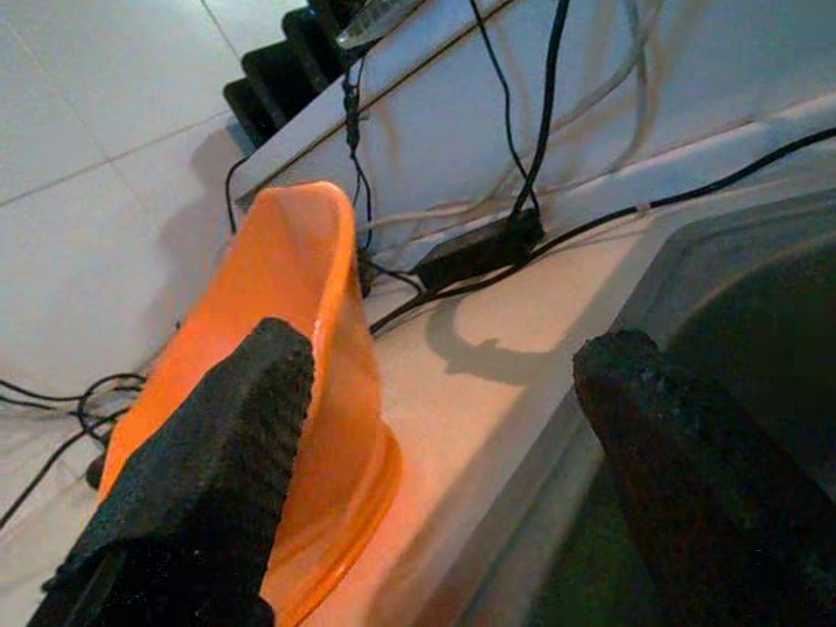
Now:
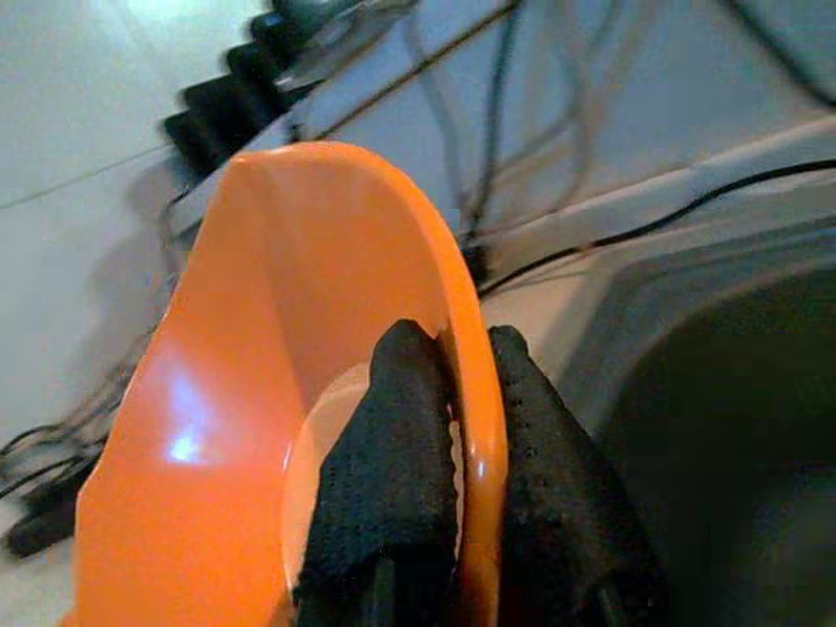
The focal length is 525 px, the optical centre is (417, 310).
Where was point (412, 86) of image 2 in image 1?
[470, 41]
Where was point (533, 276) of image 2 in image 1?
[588, 237]
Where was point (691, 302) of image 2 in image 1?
[755, 259]
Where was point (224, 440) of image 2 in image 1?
hidden
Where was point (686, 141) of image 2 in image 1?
[759, 93]
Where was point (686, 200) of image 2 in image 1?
[755, 156]
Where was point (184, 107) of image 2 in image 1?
[246, 72]
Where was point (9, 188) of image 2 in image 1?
[87, 152]
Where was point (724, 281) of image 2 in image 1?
[792, 237]
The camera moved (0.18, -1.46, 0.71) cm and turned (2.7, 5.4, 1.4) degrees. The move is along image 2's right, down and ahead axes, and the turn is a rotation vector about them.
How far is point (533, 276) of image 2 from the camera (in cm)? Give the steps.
In image 1: (588, 237)
Lens distortion: small
Corrected for the turn = (588, 237) rotated by (-2.7, -5.4, -1.4) degrees = (533, 260)
Shift in y = 260 − 276 = -16 px
Pixels from centre = 260 − 310 = -50 px
Depth = (focal length × move down − pixels from centre × move ahead) / shift = (525 × (-1.46) − (-50) × 0.71) / (-16) = (-766.5 − (-35.5)) / (-16) = -731 / (-16) = 45.7 cm
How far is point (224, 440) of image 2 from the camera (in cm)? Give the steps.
In image 1: hidden, so can't triangulate
Depth ≈ 21.6 cm
